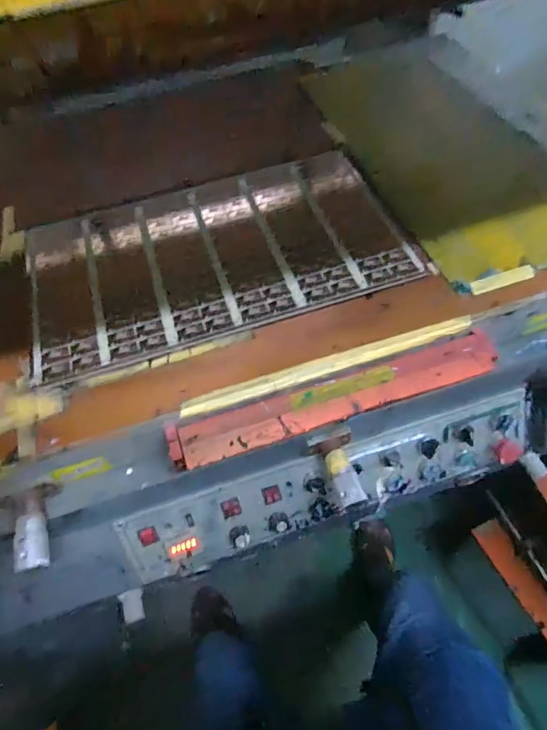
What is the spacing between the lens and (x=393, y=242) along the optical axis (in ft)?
2.05

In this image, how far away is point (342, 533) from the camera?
4.374 ft

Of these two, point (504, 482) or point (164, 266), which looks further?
point (504, 482)

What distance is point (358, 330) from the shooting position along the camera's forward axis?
1.795 ft

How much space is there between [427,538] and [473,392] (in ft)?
2.56

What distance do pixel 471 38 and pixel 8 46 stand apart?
3.777 ft

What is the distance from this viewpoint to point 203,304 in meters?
0.58

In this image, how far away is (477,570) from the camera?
1195 millimetres

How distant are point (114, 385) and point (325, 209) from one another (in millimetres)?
400

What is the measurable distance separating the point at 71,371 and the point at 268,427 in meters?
0.25

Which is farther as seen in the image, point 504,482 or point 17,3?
point 504,482

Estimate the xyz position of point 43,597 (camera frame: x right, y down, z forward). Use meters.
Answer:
(-0.321, 0.324, 0.601)

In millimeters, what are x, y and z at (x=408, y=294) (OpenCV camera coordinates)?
(170, -89, 569)

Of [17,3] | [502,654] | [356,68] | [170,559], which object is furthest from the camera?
[502,654]

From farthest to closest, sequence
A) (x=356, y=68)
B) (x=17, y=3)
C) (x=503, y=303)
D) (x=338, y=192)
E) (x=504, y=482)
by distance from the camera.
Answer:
(x=504, y=482) > (x=356, y=68) > (x=338, y=192) > (x=503, y=303) > (x=17, y=3)

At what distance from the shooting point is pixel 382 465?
64.1 centimetres

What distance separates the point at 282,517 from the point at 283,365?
24.3 cm

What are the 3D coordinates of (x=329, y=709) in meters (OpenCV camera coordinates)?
(0.114, 0.697, 0.884)

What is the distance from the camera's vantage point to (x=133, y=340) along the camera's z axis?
1.819 ft

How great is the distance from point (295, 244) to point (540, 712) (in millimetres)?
1232

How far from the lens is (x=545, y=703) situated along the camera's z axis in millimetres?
1034

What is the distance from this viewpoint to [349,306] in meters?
0.57

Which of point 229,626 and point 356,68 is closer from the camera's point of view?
point 356,68
